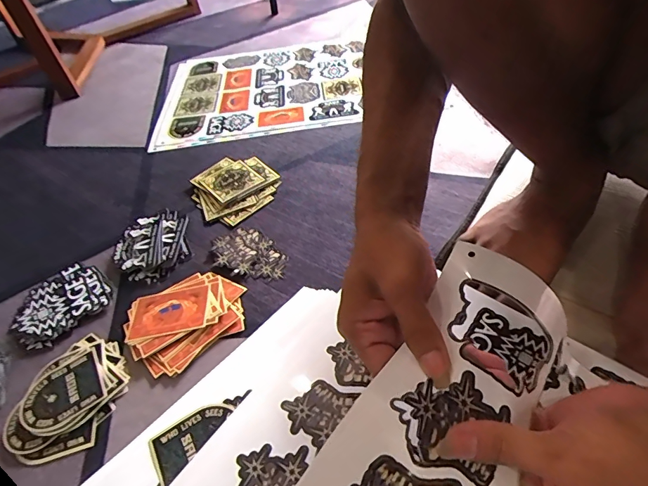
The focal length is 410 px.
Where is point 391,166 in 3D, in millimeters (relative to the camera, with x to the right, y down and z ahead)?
(53, -60, 313)

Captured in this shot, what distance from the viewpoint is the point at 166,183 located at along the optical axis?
59.0 cm

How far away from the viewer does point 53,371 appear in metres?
0.391

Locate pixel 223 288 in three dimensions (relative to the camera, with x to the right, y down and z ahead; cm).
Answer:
(-10.7, 4.8, 44.0)

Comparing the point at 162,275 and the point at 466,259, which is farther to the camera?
the point at 162,275

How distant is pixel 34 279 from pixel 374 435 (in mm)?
451

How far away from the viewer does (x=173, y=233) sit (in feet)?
1.632

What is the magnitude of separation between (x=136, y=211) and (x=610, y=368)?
1.771 ft

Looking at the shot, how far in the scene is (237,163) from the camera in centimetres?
57.5

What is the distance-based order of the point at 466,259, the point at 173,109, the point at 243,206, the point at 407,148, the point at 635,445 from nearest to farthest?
the point at 635,445 → the point at 466,259 → the point at 407,148 → the point at 243,206 → the point at 173,109

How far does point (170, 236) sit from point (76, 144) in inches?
13.55

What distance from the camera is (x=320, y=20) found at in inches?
36.48

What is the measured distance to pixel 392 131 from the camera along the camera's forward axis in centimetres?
32.3

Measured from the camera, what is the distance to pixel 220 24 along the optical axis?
3.206 ft

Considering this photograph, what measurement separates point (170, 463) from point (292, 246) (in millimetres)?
240

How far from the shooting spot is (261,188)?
1.772 feet

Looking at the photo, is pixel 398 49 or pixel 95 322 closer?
pixel 398 49

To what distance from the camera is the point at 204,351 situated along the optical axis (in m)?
0.397

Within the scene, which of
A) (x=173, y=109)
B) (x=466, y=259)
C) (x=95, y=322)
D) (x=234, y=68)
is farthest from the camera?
(x=234, y=68)

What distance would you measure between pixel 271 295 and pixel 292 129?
1.027ft

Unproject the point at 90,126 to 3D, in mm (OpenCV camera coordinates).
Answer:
(-402, -202, 706)

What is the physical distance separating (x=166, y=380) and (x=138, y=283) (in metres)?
0.131
